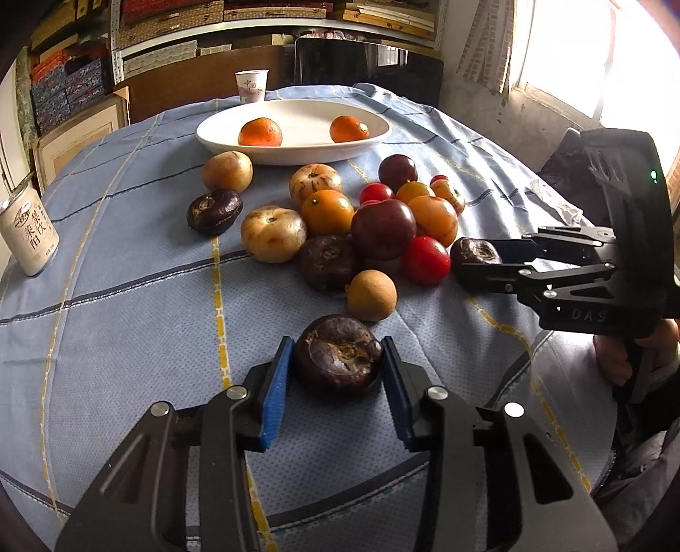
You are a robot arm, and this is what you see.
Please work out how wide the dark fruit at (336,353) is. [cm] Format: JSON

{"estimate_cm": 4}

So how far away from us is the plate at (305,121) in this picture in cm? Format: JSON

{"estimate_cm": 37}

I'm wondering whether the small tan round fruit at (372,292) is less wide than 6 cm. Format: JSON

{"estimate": true}

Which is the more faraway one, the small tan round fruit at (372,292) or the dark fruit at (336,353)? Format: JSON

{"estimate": "small tan round fruit"}

